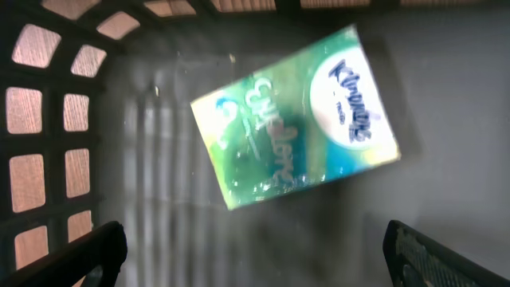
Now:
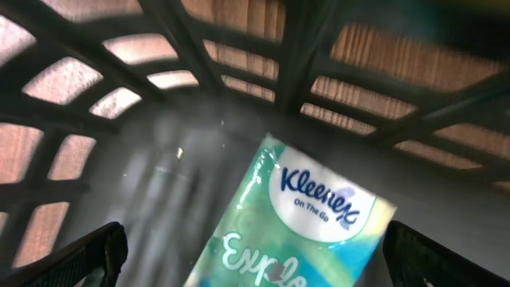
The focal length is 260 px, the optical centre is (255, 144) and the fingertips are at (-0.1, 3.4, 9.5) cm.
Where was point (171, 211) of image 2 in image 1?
[166, 141]
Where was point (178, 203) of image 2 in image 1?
[170, 132]
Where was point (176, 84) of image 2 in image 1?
[125, 31]
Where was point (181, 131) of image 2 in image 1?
[152, 73]
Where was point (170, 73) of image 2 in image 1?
[111, 20]
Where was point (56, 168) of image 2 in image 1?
[65, 122]
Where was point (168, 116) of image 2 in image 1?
[137, 64]
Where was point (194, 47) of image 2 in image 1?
out of view
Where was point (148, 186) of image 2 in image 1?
[144, 126]
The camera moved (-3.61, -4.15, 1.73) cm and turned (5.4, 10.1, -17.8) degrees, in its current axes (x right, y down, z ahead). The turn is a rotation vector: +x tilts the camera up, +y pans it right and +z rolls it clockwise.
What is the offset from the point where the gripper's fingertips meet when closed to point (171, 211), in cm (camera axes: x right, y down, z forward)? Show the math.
In image 1: (166, 141)
Lens distortion: small
Without the rotation = (166, 141) rotated by (-5.4, -10.1, 17.8) degrees = (114, 129)
Disparity in y = 129 − 211 = -82 px
Pixels from centre = 129 − 144 = -15 px
Depth = (focal length × move down − pixels from centre × move ahead) / disparity = (260 × (-4.15) − (-15) × 1.73) / (-82) = (-1079 − (-25.95)) / (-82) = -1053.05 / (-82) = 12.8 cm
Right of the camera = (x − centre x) × depth / focal length = (171 − 255) × 12.8 / 260 = -4.1 cm
Down from the camera = (y − centre y) × depth / focal length = (211 − 144) × 12.8 / 260 = 3.3 cm
Offset = (right, down, depth) − fingertips = (-4.1, 3.3, 12.8) − (-0.1, 3.4, 9.5) = (-4.0, -0.1, 3.3) cm
Would closing now pinch that exact spot? no
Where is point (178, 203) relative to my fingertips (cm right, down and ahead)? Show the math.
In image 1: (170, 132)
Lens distortion: small
Without the rotation = (170, 132) rotated by (-5.4, -10.1, 17.8) degrees = (122, 122)
Disparity in y = 122 − 203 = -81 px
Pixels from centre = 122 − 144 = -22 px
Depth = (focal length × move down − pixels from centre × move ahead) / disparity = (260 × (-4.15) − (-22) × 1.73) / (-81) = (-1079 − (-38.06)) / (-81) = -1040.94 / (-81) = 12.9 cm
Right of the camera = (x − centre x) × depth / focal length = (178 − 255) × 12.9 / 260 = -3.8 cm
Down from the camera = (y − centre y) × depth / focal length = (203 − 144) × 12.9 / 260 = 2.9 cm
Offset = (right, down, depth) − fingertips = (-3.8, 2.9, 12.9) − (-0.1, 3.4, 9.5) = (-3.7, -0.5, 3.4) cm
Would closing now pinch that exact spot? no
